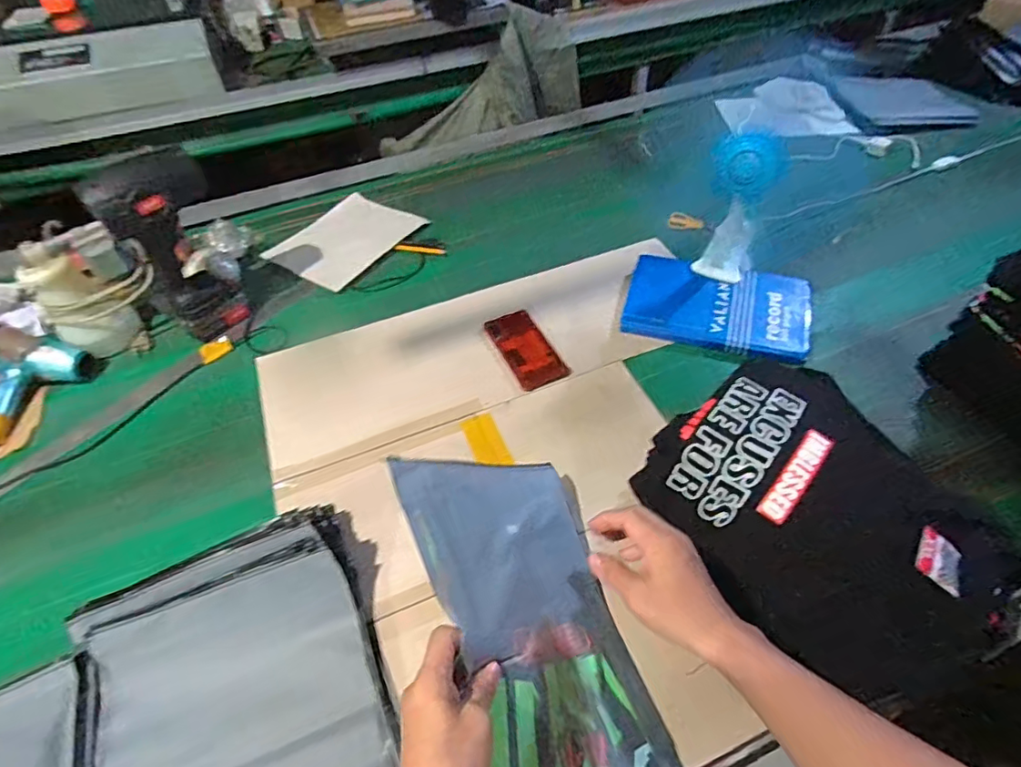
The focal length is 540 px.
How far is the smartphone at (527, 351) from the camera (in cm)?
84.9
